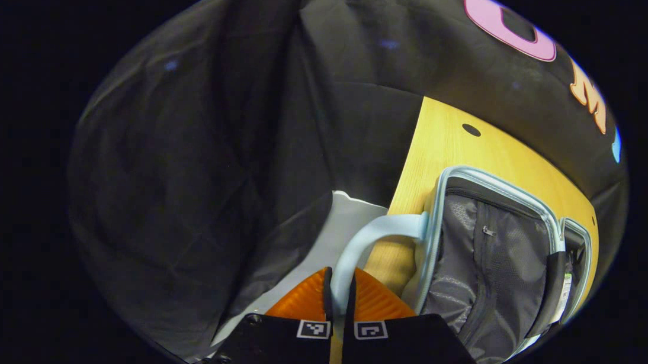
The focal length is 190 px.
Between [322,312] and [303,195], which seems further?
[303,195]

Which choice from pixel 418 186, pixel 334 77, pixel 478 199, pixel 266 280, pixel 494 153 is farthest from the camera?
pixel 266 280

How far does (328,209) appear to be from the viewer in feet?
2.685

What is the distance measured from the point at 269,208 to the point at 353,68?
531mm

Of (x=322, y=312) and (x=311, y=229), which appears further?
(x=311, y=229)

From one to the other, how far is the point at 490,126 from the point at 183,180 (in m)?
0.748

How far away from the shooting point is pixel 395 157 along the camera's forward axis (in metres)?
0.636

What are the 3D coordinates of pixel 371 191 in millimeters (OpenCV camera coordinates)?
(211, 47, 831)

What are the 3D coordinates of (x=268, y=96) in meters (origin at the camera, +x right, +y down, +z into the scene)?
(-0.130, -0.218, 0.377)

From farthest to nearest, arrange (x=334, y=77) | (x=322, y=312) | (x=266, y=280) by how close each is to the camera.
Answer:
(x=266, y=280) → (x=334, y=77) → (x=322, y=312)

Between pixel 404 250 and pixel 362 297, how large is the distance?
10.4 cm

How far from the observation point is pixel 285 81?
40.8 centimetres

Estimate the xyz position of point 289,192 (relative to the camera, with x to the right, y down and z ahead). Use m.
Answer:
(-0.116, 0.037, 0.623)

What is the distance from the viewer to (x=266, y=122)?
1.363 feet

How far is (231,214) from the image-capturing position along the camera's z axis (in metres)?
0.406

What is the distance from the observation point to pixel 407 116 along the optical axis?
1.651 feet

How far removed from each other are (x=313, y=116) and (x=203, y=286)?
25.09 inches

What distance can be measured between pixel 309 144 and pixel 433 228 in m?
0.523

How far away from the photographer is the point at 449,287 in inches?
4.88

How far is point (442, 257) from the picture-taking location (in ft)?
0.484

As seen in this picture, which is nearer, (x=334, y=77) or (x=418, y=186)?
(x=418, y=186)

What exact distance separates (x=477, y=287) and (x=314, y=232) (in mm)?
689

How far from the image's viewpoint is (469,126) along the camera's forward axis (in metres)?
0.358
